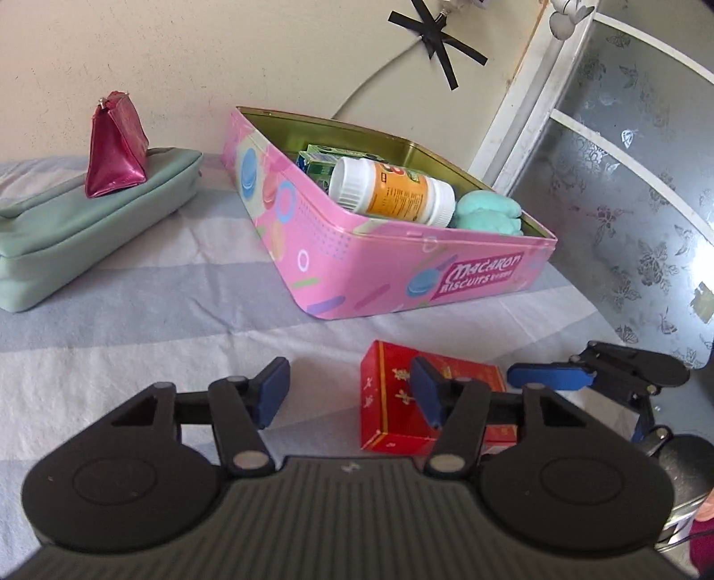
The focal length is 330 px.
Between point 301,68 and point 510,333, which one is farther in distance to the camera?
point 301,68

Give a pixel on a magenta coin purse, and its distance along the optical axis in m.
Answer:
[116,143], 0.184 m

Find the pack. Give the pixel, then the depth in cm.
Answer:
(393, 402), 13.5 cm

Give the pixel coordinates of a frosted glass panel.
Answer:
[625,188]

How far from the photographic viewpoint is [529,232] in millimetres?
360

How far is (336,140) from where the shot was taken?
0.453 m

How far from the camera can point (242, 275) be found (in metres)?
0.212

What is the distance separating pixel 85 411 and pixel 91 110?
35.5 cm

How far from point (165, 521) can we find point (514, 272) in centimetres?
32.5

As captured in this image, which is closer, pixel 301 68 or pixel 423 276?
pixel 423 276

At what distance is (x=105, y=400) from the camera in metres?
0.114

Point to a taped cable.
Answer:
(442,45)

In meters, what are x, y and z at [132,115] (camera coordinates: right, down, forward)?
(-0.190, -0.151, 0.220)

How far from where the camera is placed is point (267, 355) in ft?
0.562

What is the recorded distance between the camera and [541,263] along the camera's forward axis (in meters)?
0.328

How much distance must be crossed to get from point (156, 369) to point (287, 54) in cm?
39.3

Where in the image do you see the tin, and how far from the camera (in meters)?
(357,254), 0.179 meters

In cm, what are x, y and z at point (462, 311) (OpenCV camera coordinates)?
(9.6, 2.0, 27.0)

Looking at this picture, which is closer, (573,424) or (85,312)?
(573,424)

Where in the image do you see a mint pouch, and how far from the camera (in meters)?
(89,219), 0.152 meters

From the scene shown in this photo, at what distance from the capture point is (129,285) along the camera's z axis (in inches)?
6.66

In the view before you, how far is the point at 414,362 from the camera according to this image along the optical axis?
0.439ft

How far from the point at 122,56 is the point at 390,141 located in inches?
16.09
